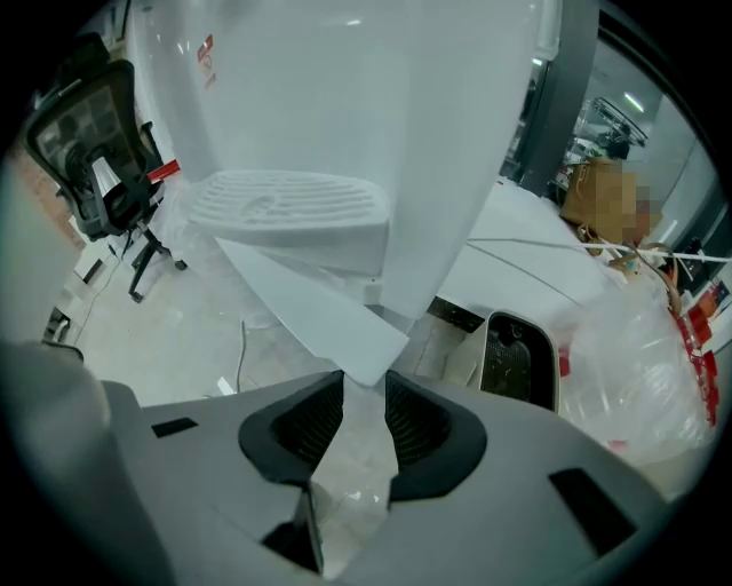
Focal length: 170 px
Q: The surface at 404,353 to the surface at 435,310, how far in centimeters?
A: 17.0 centimetres
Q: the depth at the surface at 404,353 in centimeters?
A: 47.3 centimetres
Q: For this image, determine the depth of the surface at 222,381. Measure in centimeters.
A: 40.6 centimetres
